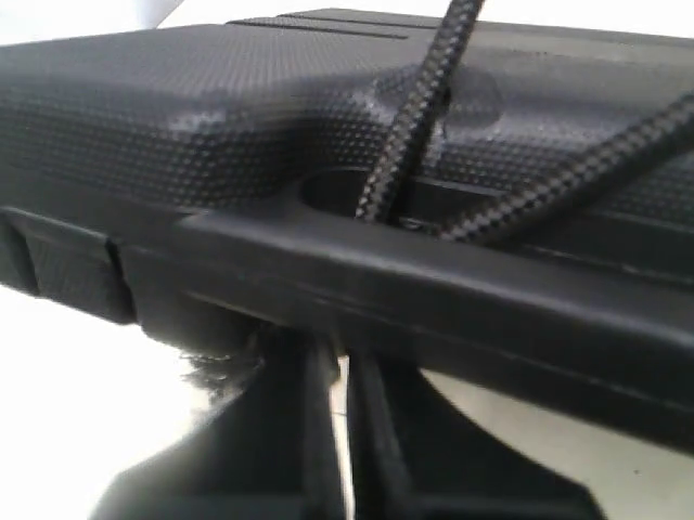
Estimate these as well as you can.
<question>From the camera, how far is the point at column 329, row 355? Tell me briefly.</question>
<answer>Approximately 93 millimetres.</answer>
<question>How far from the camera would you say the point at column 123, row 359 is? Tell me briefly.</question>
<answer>It's 305 millimetres away.</answer>
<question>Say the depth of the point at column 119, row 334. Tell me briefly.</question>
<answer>Somewhere near 311 millimetres.</answer>
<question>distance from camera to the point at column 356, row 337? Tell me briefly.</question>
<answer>I'd say 88 millimetres.</answer>
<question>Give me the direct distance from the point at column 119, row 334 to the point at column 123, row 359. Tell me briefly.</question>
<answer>About 15 millimetres.</answer>
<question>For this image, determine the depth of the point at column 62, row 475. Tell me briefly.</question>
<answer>About 300 millimetres from the camera.</answer>
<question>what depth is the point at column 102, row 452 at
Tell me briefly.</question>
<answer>The camera is 295 millimetres from the point at column 102, row 452.</answer>
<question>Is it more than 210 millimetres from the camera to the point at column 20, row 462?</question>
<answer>yes</answer>
